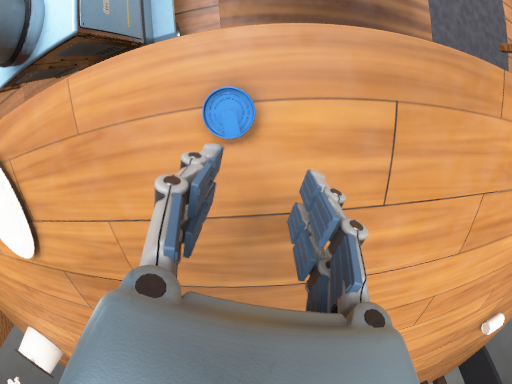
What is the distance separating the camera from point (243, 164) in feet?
0.715

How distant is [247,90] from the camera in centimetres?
18.6

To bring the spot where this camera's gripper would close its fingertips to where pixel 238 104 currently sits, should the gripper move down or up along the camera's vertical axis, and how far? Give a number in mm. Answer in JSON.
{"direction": "up", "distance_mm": 79}

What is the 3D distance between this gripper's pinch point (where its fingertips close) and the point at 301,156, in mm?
86

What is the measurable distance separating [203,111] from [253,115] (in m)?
0.043

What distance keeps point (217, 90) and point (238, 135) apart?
0.141ft

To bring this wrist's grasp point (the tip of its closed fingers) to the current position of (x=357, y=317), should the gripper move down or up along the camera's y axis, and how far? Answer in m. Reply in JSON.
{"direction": "down", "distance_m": 0.030}

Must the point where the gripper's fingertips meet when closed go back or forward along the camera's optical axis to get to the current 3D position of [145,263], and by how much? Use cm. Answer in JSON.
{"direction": "back", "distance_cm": 9.0}

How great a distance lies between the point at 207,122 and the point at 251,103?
0.139ft

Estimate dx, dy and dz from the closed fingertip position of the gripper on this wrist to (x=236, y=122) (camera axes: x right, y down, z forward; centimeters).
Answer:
(-1.8, -6.5, 4.0)

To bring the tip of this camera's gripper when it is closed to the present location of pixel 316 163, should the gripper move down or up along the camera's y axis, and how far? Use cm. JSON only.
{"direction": "up", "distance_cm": 3.3}

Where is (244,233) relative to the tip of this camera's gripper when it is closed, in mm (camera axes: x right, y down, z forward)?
(-14, 42, 108)

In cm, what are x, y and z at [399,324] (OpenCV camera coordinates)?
(32.2, 29.8, 37.8)

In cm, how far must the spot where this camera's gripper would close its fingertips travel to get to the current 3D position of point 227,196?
9.1

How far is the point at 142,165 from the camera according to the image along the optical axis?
220 mm

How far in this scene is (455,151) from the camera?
0.200 metres

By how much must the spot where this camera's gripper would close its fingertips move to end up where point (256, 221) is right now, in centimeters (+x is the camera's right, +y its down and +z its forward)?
(0.0, 2.7, 10.0)

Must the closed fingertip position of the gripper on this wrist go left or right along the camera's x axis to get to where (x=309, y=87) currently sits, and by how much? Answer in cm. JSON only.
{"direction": "right", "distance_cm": 4.6}

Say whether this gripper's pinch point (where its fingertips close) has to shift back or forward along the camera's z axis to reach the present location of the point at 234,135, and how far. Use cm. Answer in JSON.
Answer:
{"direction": "forward", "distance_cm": 4.5}

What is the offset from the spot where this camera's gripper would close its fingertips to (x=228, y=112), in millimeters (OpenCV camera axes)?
(-24, -73, 36)
